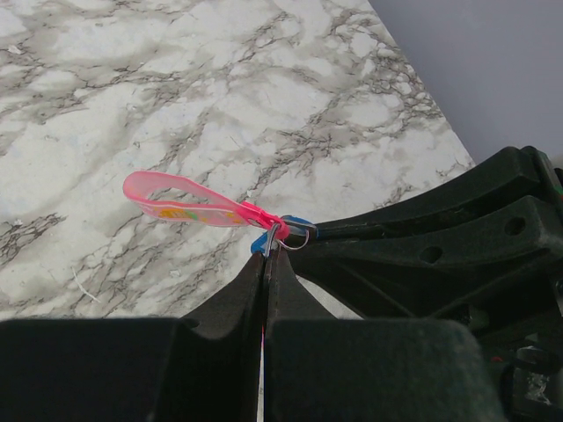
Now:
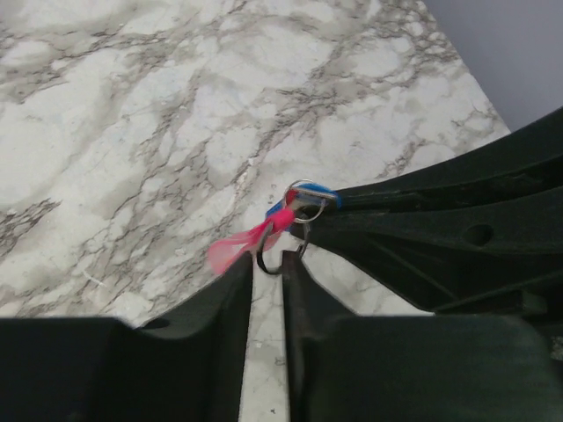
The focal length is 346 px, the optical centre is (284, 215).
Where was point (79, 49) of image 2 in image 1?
[101, 81]
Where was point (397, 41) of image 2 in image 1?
[387, 97]
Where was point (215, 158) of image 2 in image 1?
[217, 188]
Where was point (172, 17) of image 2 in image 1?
[188, 60]
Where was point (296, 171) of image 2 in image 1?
[291, 206]
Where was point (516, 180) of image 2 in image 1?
moved
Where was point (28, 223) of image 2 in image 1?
[32, 235]
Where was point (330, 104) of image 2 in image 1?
[325, 147]
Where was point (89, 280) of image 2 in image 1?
[84, 294]
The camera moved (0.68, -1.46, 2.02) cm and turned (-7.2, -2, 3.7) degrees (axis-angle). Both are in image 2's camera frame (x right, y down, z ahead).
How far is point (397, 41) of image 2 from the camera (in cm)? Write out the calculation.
Same point in image 1: (387, 97)
Lens distortion: small
Corrected for the turn = (387, 97) rotated by (7.2, 2, -3.7) degrees = (397, 37)
Parallax in y = 37 - 41 = -4 px, too small to triangulate
Depth ≈ 48.1 cm
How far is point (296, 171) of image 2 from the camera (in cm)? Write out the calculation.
Same point in image 1: (291, 206)
Lens distortion: small
Corrected for the turn = (291, 206) rotated by (7.2, 2, -3.7) degrees = (301, 161)
Parallax in y = 161 - 171 = -10 px
Pixels from centre = 161 - 215 = -54 px
Depth = (focal length · move down - pixels from centre · move ahead) / parallax = (346 · (-1.46) - (-54) · 2.02) / (-10) = (-505.16 - (-109.08)) / (-10) = -396.08 / (-10) = 39.6 cm
